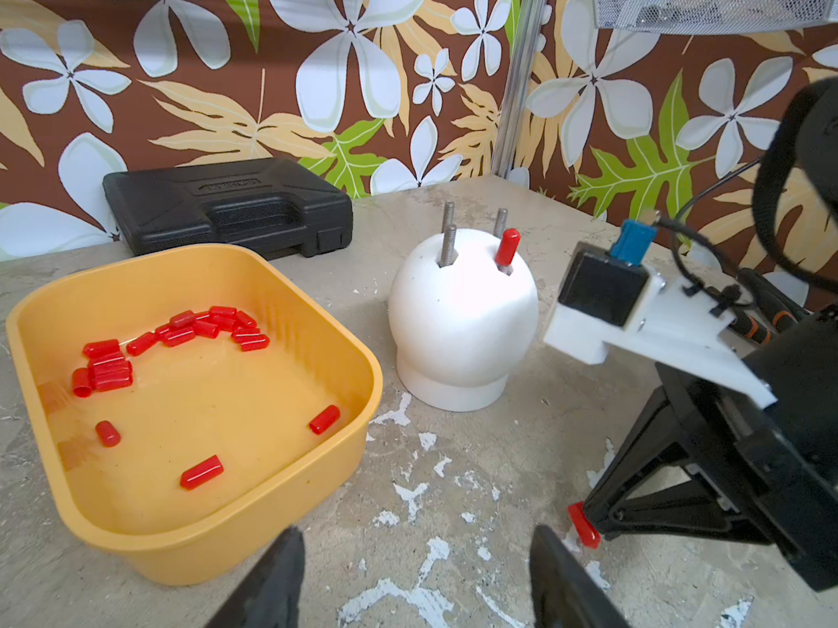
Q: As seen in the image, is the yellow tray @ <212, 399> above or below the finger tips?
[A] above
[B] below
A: [A] above
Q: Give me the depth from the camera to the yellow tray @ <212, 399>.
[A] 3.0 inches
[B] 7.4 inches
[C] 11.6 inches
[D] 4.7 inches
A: [C] 11.6 inches
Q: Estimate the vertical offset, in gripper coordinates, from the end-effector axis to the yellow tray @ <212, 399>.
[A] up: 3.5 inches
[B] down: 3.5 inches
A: [B] down: 3.5 inches
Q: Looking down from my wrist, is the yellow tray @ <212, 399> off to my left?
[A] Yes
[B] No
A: [A] Yes
